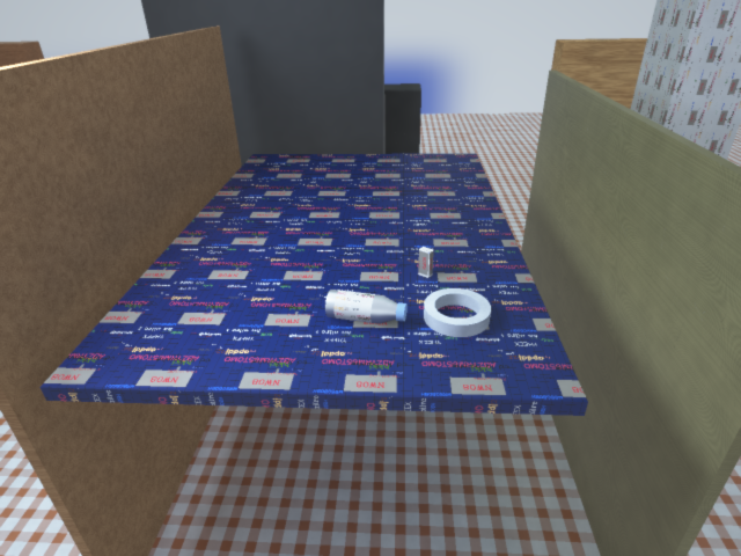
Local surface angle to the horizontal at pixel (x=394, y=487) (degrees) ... 0°
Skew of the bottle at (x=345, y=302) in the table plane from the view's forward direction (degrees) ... 75°
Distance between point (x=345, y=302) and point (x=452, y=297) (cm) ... 19 cm
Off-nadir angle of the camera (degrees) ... 59°
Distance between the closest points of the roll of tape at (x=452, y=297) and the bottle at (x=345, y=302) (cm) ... 3 cm
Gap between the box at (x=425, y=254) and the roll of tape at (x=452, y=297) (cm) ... 8 cm
